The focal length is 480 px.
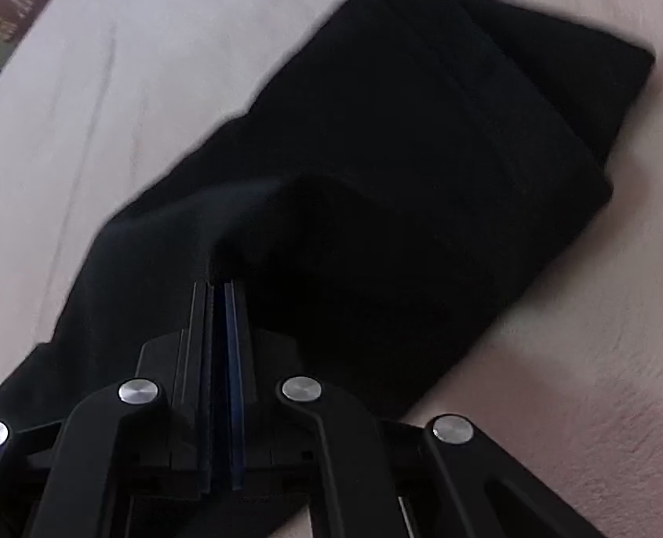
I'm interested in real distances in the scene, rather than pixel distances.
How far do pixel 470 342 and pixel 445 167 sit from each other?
0.179ft

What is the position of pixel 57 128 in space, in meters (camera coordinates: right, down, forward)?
(-0.297, -0.149, 0.450)

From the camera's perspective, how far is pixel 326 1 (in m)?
0.23

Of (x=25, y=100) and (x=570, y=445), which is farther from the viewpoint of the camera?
(x=25, y=100)

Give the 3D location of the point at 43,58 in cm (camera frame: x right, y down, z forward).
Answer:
(-46.1, -33.4, 62.5)

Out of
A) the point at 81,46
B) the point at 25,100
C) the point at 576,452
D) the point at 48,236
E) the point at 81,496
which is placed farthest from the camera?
the point at 25,100

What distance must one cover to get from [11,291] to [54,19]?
2.000 ft

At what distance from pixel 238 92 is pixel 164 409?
218mm

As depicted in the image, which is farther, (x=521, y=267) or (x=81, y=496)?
(x=521, y=267)

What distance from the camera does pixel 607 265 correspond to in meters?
0.12

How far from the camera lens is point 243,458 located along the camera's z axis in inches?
2.73

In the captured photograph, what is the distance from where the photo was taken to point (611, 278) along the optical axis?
12.1cm

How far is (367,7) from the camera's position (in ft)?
0.58

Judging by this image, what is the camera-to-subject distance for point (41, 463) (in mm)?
60

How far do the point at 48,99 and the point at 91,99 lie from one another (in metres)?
0.17

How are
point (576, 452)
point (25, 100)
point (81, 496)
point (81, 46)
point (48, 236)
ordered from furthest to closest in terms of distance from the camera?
1. point (25, 100)
2. point (81, 46)
3. point (48, 236)
4. point (576, 452)
5. point (81, 496)

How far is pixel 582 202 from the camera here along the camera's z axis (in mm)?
122

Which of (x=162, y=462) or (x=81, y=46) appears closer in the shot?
(x=162, y=462)

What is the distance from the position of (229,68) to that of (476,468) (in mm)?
266

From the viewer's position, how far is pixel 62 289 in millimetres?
321

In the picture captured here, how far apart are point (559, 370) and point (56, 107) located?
56.5cm

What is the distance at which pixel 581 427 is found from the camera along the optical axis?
11.4cm

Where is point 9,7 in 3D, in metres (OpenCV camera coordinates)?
(-1.390, -1.126, 1.541)
